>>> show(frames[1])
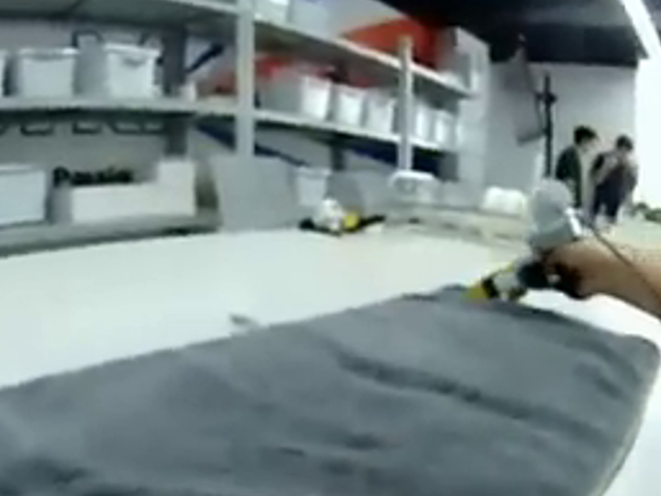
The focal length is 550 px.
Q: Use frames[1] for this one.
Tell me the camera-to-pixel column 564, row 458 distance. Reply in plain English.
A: It's roughly 0.29 metres from the lens.
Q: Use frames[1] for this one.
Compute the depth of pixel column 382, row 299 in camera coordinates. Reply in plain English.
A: 0.68 metres.
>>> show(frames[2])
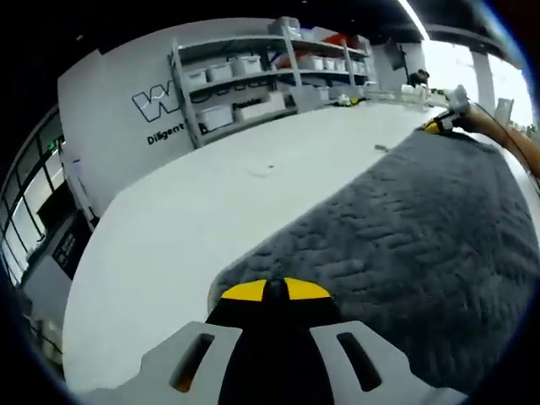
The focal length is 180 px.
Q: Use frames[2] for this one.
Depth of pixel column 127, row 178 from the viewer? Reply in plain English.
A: Maybe 1.75 metres.
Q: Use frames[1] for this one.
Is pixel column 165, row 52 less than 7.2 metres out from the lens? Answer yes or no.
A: Yes
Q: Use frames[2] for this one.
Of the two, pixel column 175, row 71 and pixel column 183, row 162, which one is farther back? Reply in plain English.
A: That's pixel column 175, row 71.
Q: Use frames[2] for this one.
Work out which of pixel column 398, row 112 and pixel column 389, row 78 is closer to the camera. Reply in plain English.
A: Pixel column 398, row 112 is closer.
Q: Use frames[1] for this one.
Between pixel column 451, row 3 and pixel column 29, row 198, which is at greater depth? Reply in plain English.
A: The farther one is pixel column 451, row 3.
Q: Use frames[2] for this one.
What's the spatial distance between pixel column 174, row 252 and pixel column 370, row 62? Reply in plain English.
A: roughly 5.71 metres
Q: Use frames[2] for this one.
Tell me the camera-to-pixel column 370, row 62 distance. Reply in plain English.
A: Approximately 3.27 metres.
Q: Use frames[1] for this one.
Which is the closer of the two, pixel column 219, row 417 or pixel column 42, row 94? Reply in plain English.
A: That's pixel column 219, row 417.
